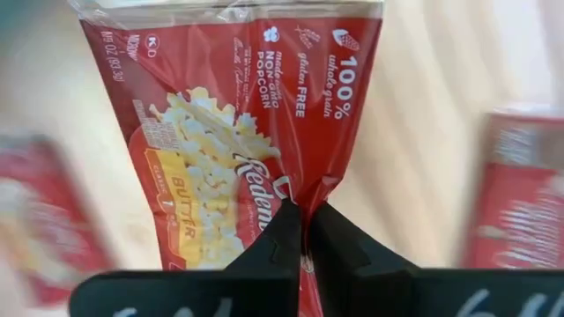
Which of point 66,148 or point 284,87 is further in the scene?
point 66,148

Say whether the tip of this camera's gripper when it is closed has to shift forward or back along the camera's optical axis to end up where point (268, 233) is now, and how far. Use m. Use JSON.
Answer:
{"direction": "back", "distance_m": 0.034}

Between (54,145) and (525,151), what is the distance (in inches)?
14.94

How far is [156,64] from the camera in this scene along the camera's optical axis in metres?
0.102

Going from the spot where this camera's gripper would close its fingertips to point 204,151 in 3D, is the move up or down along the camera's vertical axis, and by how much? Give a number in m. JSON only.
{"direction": "up", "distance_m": 0.022}

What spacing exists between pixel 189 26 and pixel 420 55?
0.504 feet

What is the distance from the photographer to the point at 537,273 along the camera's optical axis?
3.5 centimetres

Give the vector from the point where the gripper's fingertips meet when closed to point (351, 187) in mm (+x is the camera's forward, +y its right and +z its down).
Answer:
(111, 43, 3)

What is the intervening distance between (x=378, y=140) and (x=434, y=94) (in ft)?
0.156

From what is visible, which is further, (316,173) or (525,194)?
(525,194)

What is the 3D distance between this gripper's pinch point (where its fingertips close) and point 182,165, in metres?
0.053

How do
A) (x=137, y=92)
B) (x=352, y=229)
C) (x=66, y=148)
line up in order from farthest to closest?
1. (x=66, y=148)
2. (x=137, y=92)
3. (x=352, y=229)

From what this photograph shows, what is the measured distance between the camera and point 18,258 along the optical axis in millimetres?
312

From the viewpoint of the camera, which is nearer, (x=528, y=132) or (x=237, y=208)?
(x=237, y=208)

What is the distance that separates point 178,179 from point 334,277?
0.074 m

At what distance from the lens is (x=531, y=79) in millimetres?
180

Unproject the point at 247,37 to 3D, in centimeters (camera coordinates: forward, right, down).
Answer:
(9.3, -1.1, -4.0)

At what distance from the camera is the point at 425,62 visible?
18.8 centimetres

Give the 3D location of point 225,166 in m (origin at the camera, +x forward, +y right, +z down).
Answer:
(0.109, -0.022, 0.003)

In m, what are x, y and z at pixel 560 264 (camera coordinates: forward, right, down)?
(0.188, 0.185, 0.069)

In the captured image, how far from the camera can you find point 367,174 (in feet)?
0.706

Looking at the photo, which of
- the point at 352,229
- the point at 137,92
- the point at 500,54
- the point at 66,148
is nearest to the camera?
the point at 352,229

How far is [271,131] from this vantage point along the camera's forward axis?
0.327 ft

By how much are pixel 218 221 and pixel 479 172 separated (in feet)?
0.614

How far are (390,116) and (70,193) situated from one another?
0.973ft

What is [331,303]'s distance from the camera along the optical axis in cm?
7.6

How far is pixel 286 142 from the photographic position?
0.098 m
